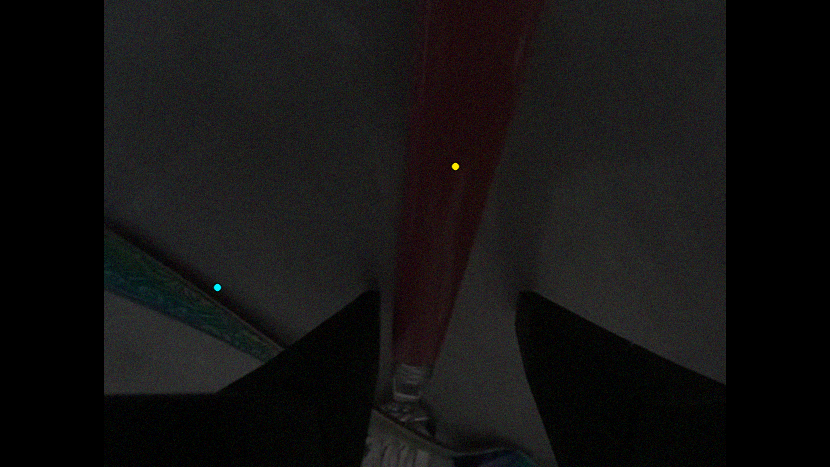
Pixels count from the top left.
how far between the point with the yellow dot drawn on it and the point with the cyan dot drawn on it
8.6 centimeters
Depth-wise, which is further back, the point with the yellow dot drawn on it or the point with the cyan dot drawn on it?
the point with the cyan dot drawn on it
